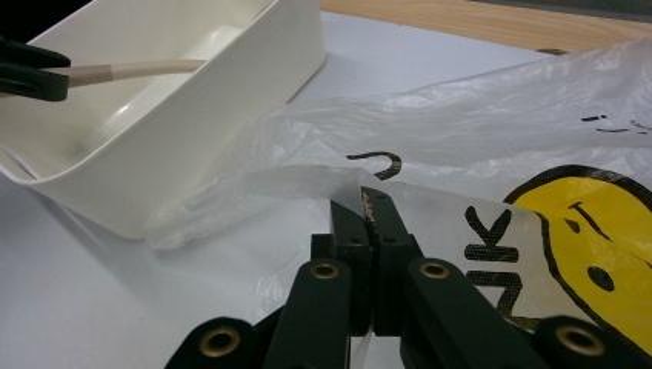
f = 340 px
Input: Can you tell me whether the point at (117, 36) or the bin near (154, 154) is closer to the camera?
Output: bin near (154, 154)
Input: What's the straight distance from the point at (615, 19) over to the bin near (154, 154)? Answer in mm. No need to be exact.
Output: 432
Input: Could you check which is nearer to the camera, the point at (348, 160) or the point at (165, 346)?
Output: point at (165, 346)
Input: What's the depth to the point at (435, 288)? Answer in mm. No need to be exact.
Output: 62
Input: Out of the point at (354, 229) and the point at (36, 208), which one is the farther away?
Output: point at (36, 208)
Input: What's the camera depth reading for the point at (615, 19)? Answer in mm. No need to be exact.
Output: 324
